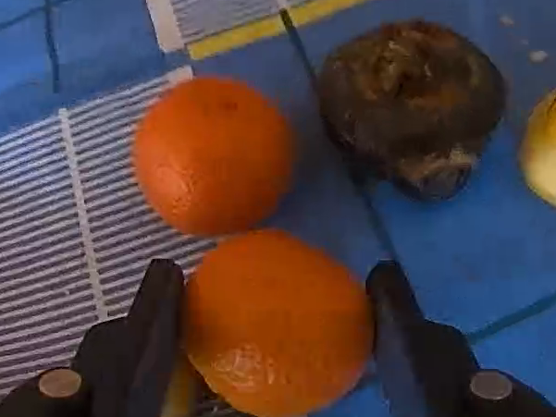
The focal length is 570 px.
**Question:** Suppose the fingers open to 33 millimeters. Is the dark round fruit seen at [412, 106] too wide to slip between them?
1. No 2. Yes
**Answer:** 2

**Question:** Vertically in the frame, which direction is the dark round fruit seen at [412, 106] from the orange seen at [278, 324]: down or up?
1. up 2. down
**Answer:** 1

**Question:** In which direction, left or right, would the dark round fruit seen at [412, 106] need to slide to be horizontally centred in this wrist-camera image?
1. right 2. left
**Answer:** 2

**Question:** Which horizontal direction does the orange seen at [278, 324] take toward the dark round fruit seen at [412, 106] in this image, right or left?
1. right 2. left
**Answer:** 1

